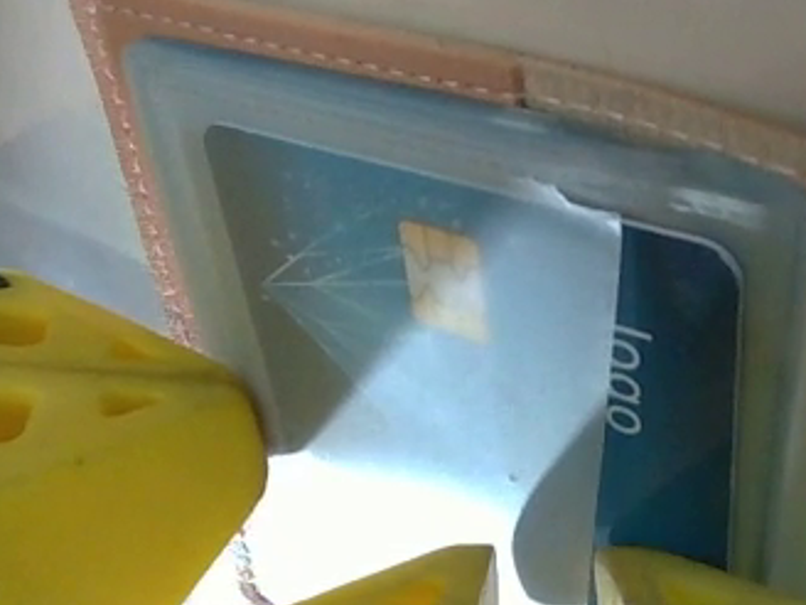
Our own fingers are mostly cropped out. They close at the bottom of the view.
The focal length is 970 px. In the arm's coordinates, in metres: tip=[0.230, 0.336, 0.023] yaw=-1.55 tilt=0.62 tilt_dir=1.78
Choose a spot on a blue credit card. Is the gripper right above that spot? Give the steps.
Blue credit card: pixel (659, 394)
Spot straight below the gripper: (576, 568)
Gap right in the picture ≈ 0.009 m
Gap up in the picture ≈ 0.027 m
Picture right, in the arm's axes = (cos(yaw), sin(yaw)) = (cos(-1.55), sin(-1.55)) = (0.021, -1.000)
Picture up, in the arm's axes = (-sin(yaw), cos(yaw)) = (1.000, 0.021)
Move = gap right * picture right + gap up * picture up = 0.009 * (0.021, -1.000) + 0.027 * (1.000, 0.021) = (0.027, -0.008) m
Target = tip + move = (0.230, 0.336) + (0.027, -0.008) = (0.257, 0.328) m
Distance to move = sqrt(0.027^2 + (-0.008)^2) = 0.028 m
Lined up (within 0.02 m)? 0.028 >= 0.02, so no
